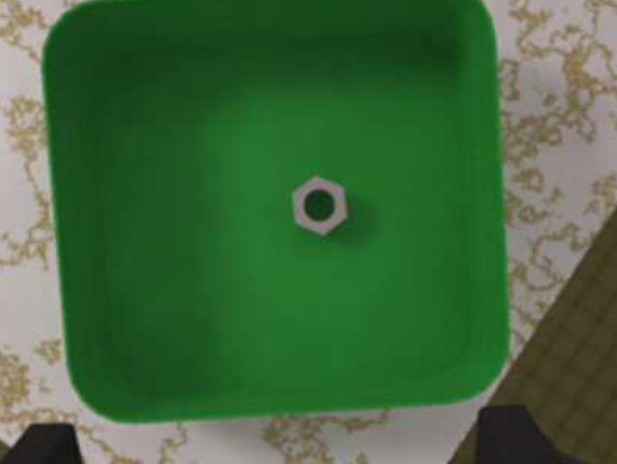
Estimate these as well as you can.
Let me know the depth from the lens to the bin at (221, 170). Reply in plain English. Looks like 37.3 cm.
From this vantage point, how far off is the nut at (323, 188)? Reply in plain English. About 35.5 cm.
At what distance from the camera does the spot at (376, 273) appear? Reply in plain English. Depth: 36.8 cm.
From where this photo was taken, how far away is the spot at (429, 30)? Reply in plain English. Roughly 37.0 cm.
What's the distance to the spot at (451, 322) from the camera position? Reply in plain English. Around 36.6 cm.
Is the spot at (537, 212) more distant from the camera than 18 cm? Yep.
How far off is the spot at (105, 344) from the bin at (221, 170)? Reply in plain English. Looks like 13.5 cm.
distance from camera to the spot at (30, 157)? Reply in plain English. Looks like 37.7 cm.
